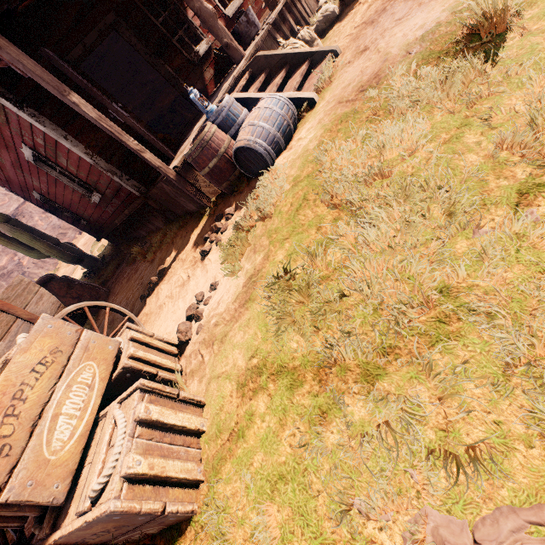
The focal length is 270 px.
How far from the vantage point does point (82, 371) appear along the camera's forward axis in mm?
1963

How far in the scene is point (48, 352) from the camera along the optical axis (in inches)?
73.9

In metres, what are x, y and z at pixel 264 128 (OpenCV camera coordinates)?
(-0.11, -1.89, 3.56)

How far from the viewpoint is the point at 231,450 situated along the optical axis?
163cm

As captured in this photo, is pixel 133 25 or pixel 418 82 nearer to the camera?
pixel 418 82

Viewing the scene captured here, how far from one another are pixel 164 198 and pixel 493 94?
210 inches

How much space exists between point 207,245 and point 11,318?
225cm

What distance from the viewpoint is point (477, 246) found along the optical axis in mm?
1542

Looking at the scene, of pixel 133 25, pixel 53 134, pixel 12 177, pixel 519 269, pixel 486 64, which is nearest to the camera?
pixel 519 269

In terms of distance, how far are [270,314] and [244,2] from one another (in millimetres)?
9910

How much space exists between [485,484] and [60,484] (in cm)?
214

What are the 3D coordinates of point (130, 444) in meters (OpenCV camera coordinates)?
(-0.79, 0.96, 1.51)

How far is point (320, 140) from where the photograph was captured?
3033mm

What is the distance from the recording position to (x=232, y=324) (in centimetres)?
227

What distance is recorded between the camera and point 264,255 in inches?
99.7

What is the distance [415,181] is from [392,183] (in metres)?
0.15

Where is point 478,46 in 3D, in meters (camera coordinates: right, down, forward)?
(1.70, -1.87, 2.26)

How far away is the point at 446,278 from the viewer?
1535 millimetres

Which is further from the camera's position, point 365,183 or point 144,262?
point 144,262

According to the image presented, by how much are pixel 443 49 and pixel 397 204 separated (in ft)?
5.98

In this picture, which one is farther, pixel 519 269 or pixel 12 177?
pixel 12 177

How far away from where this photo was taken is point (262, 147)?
3.54 meters

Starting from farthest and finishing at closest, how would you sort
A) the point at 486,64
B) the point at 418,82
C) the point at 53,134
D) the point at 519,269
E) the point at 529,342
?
the point at 53,134
the point at 418,82
the point at 486,64
the point at 519,269
the point at 529,342
